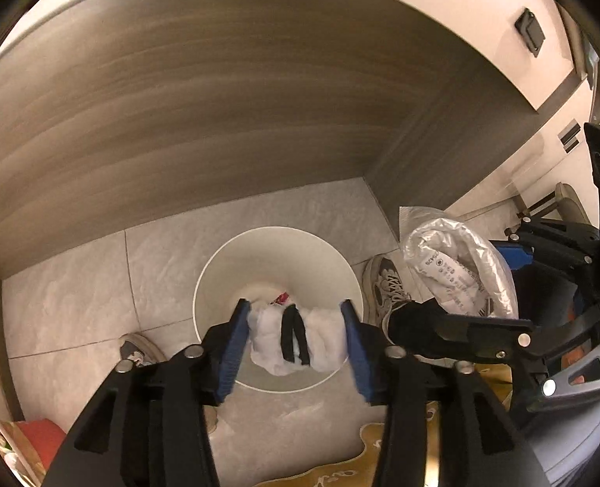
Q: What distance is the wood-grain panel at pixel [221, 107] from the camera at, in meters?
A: I'd say 0.355 m.
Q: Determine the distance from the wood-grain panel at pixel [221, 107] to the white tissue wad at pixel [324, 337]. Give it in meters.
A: The distance is about 0.405 m.
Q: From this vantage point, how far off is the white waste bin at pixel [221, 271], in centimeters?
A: About 35.3 cm.
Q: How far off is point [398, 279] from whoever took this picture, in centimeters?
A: About 58.7 cm from the camera.
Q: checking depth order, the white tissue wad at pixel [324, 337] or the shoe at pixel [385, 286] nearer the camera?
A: I'd say the white tissue wad.
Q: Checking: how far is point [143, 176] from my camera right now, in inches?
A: Roughly 16.4 in from the viewpoint.
